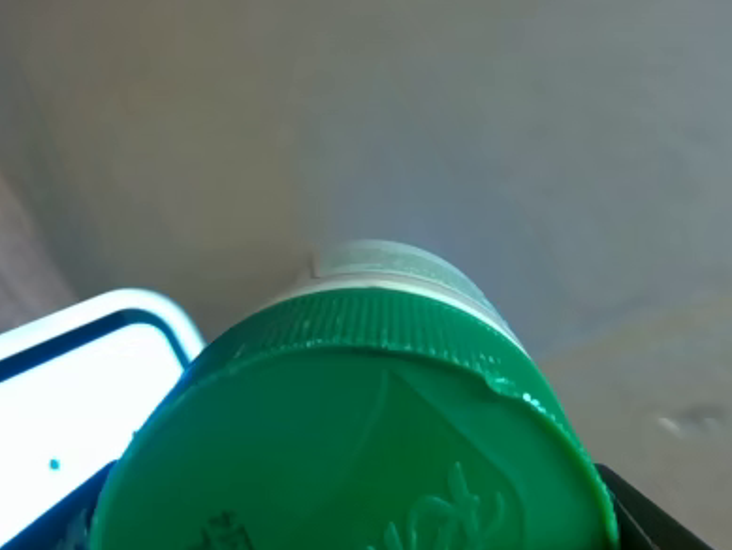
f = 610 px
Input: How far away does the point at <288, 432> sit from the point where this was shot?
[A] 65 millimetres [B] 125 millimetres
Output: A
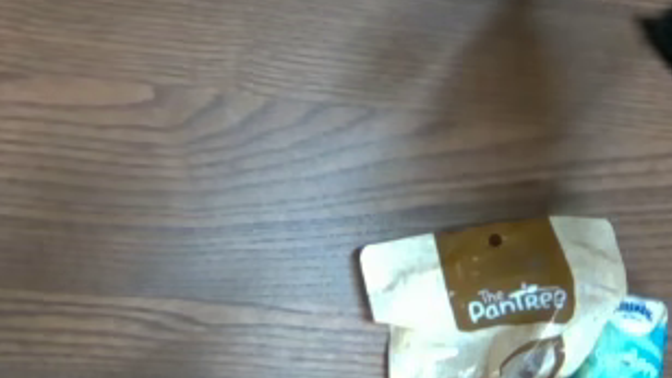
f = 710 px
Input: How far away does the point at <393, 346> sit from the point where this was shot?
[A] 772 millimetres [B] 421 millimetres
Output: B
